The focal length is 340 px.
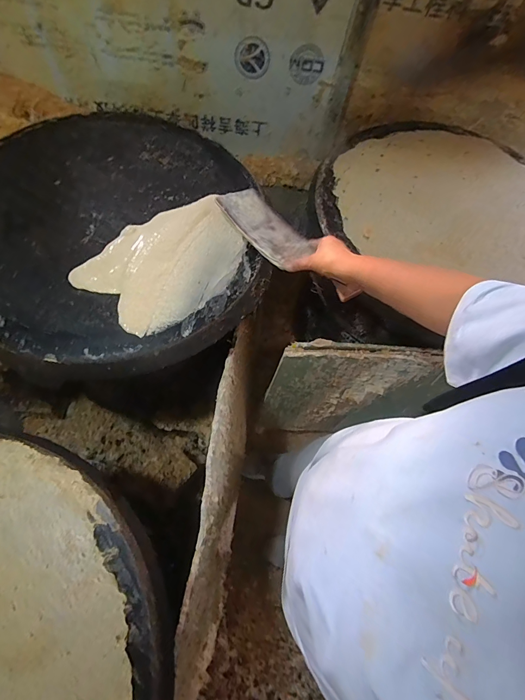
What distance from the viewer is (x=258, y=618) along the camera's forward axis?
0.984 meters

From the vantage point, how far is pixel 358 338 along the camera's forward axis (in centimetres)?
84.4

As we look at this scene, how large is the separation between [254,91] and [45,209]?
0.666 meters

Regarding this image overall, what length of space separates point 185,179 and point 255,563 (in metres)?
1.068

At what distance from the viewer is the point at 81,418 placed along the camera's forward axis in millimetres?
1171

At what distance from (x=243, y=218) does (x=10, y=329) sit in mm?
443

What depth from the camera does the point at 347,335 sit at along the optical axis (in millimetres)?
872

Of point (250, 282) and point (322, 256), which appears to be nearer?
point (322, 256)

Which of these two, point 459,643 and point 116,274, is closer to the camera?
point 459,643

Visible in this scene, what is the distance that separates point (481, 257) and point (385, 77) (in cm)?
60.7

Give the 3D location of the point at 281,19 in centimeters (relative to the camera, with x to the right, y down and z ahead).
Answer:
(4.5, -78.0, 81.3)

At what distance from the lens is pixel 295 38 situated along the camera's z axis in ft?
2.773

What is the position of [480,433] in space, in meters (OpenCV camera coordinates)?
(0.152, 0.058, 0.240)

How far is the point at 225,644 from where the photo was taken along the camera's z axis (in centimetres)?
92.6

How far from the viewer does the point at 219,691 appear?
86.1cm

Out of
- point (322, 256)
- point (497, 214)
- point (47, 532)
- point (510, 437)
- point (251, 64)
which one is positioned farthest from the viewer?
point (251, 64)

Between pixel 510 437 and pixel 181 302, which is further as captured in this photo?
pixel 181 302

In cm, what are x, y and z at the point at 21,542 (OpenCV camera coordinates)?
(-30.8, 24.6, 44.1)

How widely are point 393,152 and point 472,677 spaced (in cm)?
94.1

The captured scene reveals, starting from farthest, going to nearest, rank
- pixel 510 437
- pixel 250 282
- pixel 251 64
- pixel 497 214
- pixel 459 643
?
pixel 251 64 → pixel 497 214 → pixel 250 282 → pixel 510 437 → pixel 459 643

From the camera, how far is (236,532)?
108.0 cm

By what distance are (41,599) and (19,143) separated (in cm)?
82.3

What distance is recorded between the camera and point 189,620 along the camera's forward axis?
1.755 ft
